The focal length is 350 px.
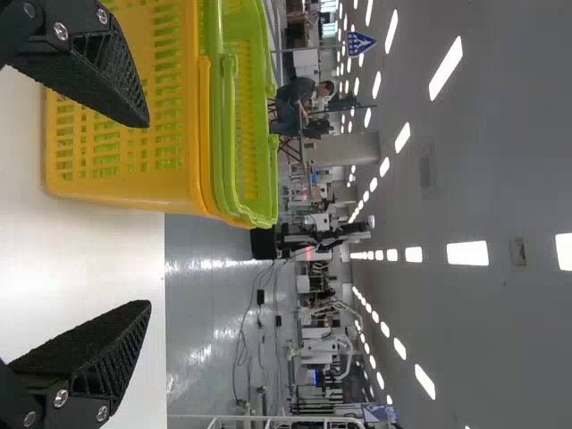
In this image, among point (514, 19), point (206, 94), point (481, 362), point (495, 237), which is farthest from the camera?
point (481, 362)

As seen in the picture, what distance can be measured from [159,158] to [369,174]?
7698 mm

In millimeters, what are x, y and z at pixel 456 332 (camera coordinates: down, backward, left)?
(1624, -4701, -2233)

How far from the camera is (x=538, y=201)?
2.857m

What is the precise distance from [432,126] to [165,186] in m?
5.481

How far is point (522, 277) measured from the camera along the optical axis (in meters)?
3.145

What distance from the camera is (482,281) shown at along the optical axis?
3.907 m

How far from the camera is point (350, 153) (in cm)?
716.5

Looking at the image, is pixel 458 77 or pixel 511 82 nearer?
pixel 511 82

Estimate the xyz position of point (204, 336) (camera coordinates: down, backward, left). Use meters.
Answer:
(0.957, -2.701, 0.659)

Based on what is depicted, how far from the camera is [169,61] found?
331mm

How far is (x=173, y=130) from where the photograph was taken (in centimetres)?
32.2

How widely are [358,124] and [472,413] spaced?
5.810 m

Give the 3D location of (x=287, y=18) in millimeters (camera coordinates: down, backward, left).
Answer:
(-4074, -7322, 56)

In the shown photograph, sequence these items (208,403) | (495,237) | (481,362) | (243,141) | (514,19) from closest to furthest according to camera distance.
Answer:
(243,141)
(208,403)
(514,19)
(495,237)
(481,362)

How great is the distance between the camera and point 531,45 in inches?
111.89

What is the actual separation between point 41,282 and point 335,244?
454.9cm

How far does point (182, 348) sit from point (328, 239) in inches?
103.88

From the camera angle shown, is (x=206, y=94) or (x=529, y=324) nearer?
(x=206, y=94)

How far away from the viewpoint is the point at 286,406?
6615mm

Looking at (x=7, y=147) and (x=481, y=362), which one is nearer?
(x=7, y=147)

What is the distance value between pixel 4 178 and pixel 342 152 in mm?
7070

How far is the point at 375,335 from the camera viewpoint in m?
8.211
